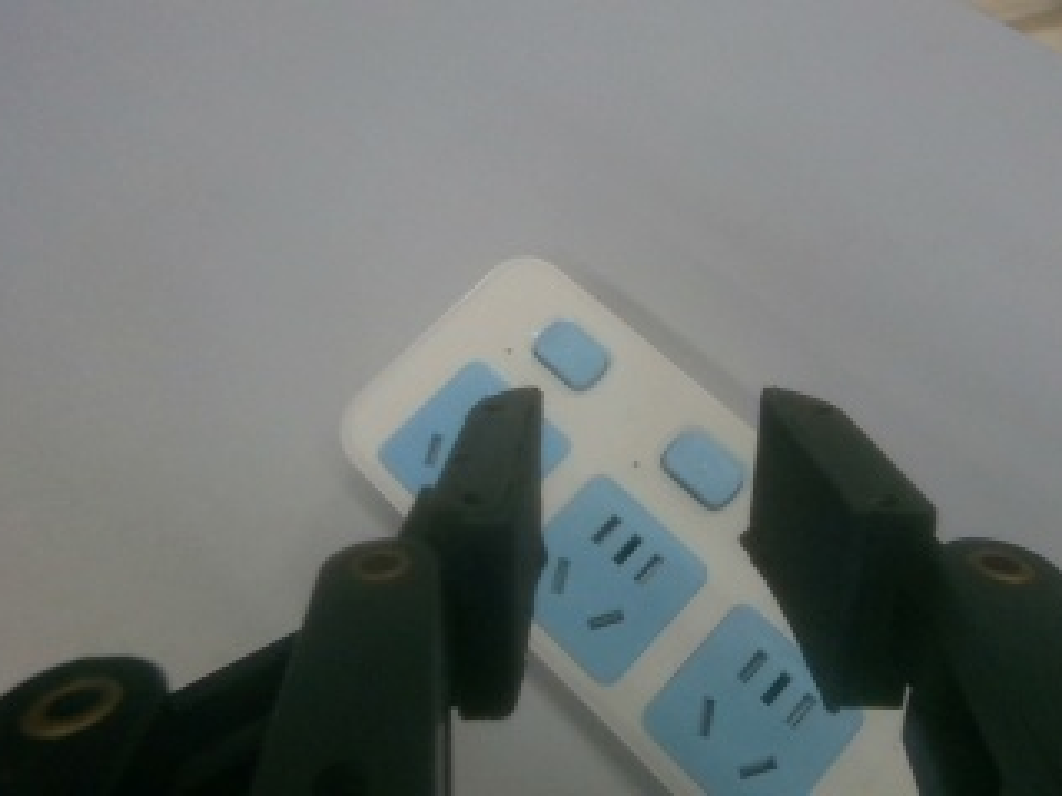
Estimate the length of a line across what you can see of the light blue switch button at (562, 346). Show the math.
True span ≈ 1.8 cm
Edge pixels: (542, 329), (598, 376)
Span in the image = √((598 - 542)² + (376 - 329)²) = 73 px
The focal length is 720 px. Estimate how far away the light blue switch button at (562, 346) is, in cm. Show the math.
Distance = focal length × true span / span in the image = 720 × 1.8 / 73 = 17.8 cm
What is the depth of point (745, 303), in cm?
21.7
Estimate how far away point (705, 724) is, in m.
0.148
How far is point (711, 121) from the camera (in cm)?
24.1
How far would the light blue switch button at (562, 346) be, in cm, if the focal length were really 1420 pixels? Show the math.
Distance = focal length × true span / span in the image = 1420 × 1.8 / 73 = 35.0 cm
